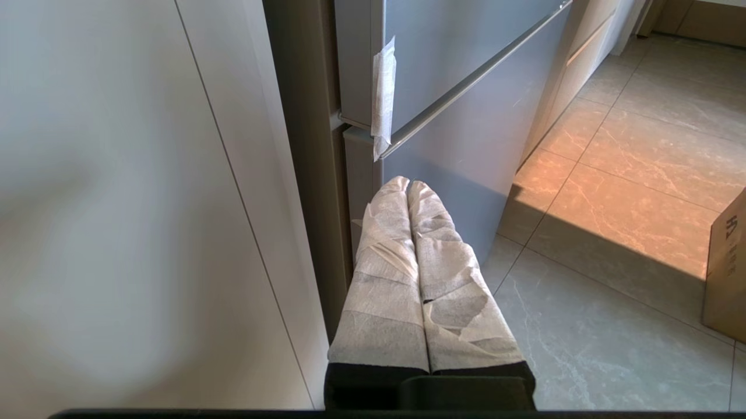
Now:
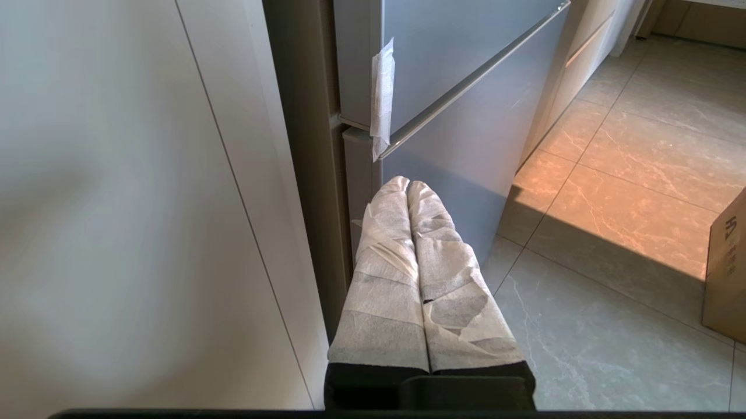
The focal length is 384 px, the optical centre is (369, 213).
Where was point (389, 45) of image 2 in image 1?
[391, 44]
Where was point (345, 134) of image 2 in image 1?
[345, 133]
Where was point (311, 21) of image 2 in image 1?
[311, 20]
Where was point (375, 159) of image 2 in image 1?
[376, 159]
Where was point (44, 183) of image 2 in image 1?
[42, 183]
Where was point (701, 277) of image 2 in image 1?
[702, 276]
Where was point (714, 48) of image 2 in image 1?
[715, 46]
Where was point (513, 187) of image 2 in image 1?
[513, 186]
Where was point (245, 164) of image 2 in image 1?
[244, 164]
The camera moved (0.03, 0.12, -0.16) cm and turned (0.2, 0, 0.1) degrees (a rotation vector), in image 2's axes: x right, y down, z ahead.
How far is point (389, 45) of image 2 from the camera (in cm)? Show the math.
In image 1: (391, 44)
Lens distortion: small
Corrected for the turn = (391, 44) rotated by (-0.2, 0, -0.1) degrees = (391, 46)
Parallax in x = 391 - 389 = 2 px, too small to triangulate
Estimated depth ~ 29.4 cm
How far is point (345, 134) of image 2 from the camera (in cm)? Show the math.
In image 1: (345, 133)
Lens distortion: small
Corrected for the turn = (345, 133) rotated by (-0.2, 0, -0.1) degrees = (345, 134)
Parallax in x = 345 - 345 = 0 px, too small to triangulate
Estimated depth ~ 37.2 cm
